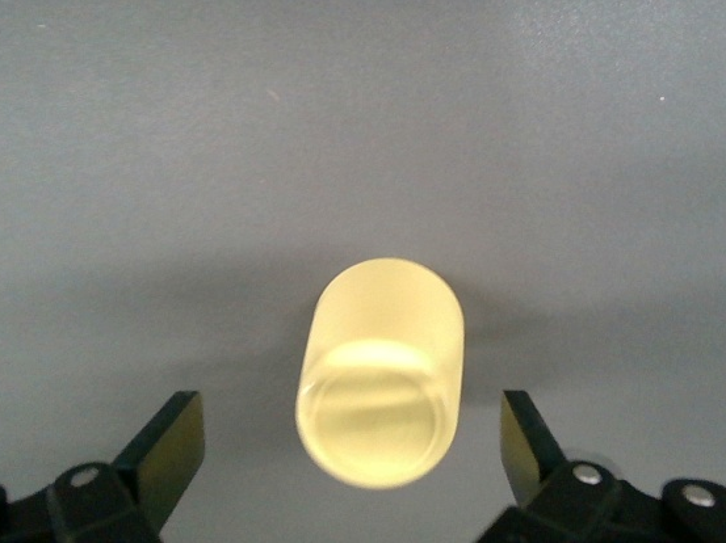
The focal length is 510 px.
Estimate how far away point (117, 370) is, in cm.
26.9
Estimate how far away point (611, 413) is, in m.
0.263
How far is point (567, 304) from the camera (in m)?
0.252
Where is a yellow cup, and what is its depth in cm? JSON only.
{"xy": [378, 373], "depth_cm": 17.4}
